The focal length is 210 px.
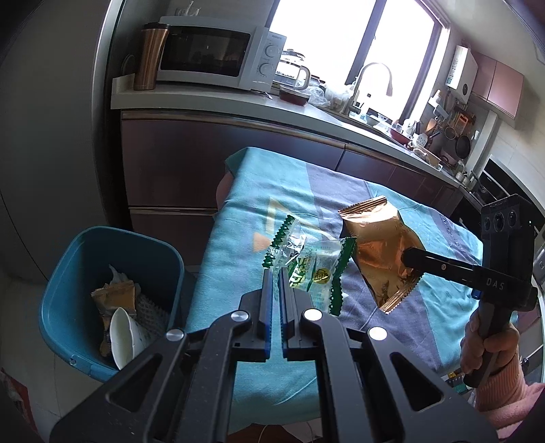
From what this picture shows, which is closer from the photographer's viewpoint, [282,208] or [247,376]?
[247,376]

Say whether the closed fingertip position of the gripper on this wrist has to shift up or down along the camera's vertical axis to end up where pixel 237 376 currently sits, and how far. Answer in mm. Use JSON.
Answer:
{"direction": "down", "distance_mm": 82}

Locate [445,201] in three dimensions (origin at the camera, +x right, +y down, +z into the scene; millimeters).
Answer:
(1382, -155, 1263)

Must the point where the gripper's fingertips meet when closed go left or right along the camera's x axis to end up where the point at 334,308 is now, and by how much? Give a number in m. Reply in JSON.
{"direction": "right", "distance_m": 0.045}

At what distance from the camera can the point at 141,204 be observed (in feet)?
1.916

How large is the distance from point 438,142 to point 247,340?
7.439 ft

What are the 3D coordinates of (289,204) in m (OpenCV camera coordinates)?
(0.023, -0.024, 0.310)

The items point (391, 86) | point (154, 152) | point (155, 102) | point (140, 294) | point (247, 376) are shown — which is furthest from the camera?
point (391, 86)

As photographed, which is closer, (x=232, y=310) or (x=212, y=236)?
(x=232, y=310)

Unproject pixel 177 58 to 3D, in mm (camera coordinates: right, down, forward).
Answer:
(-311, -524, 468)

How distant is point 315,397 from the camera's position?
12.4 centimetres

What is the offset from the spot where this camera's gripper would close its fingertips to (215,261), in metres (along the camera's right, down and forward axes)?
(-0.058, 0.006, 0.071)

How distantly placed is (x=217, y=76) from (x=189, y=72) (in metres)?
0.097

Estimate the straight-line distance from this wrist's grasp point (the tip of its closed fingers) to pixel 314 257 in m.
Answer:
0.034

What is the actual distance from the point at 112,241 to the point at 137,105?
366 millimetres

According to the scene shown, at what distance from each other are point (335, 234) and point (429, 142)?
186.8 centimetres

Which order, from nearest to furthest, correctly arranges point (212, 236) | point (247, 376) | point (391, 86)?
1. point (247, 376)
2. point (212, 236)
3. point (391, 86)

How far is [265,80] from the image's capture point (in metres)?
0.624

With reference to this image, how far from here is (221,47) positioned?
48.1cm

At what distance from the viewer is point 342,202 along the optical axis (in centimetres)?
36.9

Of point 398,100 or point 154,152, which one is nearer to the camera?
point 154,152

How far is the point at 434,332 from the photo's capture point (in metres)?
0.198

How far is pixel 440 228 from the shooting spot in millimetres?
474

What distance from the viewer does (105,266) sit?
0.830 ft

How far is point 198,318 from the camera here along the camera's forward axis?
15.1 cm

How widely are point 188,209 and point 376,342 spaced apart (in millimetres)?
682

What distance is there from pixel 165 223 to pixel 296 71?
87.1 centimetres
